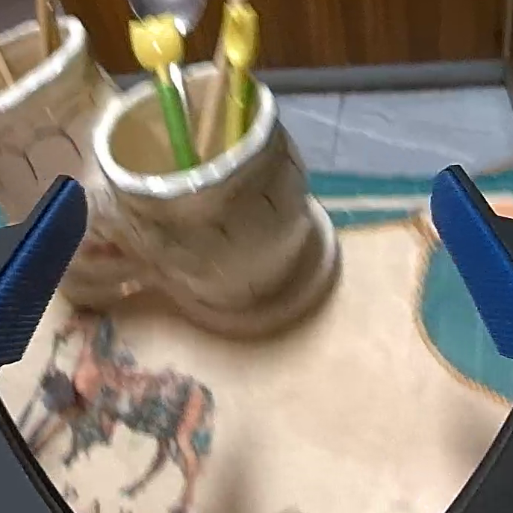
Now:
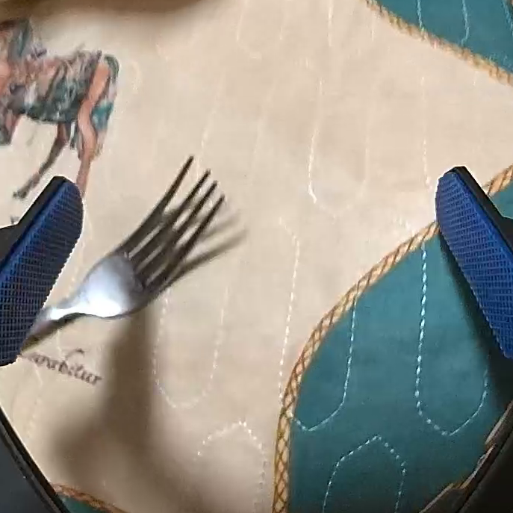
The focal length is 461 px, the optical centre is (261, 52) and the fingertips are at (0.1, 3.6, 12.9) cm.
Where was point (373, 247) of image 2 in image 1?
out of view
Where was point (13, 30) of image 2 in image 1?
[94, 324]
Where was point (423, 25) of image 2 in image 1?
[484, 380]
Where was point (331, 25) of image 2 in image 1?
[406, 374]
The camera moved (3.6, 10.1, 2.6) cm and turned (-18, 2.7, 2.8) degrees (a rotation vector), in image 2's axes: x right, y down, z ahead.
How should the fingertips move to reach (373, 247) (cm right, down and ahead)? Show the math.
Match in image 1: out of view, so can't triangulate
Depth by eye ~ 12.2 cm
Right of the camera ~ 3.2 cm
Down from the camera ~ 5.6 cm
Offset = (right, down, depth) - fingertips = (3.2, 5.6, 12.2) - (0.1, 3.6, 12.9) = (3.1, 2.0, -0.7) cm
Between the fingers? maybe
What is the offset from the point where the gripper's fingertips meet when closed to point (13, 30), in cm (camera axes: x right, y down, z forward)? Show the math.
Match in image 1: (94, 324)
Lens distortion: too large to triangulate
Depth by eye ~ 23.6 cm
Right of the camera ~ -14.2 cm
Down from the camera ~ -1.2 cm
Offset = (right, down, depth) - fingertips = (-14.2, -1.2, 23.6) - (0.1, 3.6, 12.9) = (-14.3, -4.8, 10.7) cm
Between the fingers? no
